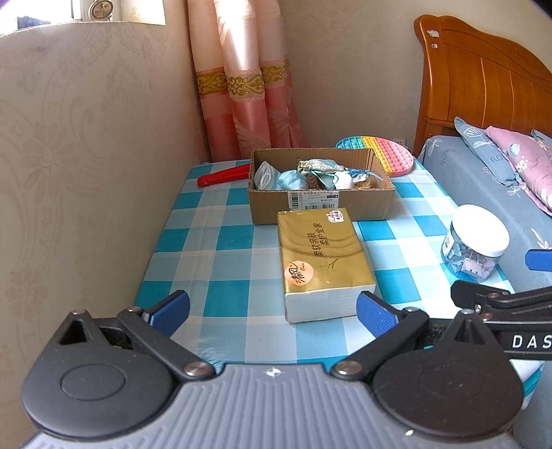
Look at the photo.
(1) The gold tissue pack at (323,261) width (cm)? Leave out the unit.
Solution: 9.5
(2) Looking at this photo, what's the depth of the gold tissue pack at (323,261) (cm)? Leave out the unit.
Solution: 26.7
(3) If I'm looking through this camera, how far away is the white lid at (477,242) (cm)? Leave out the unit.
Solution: 25.3
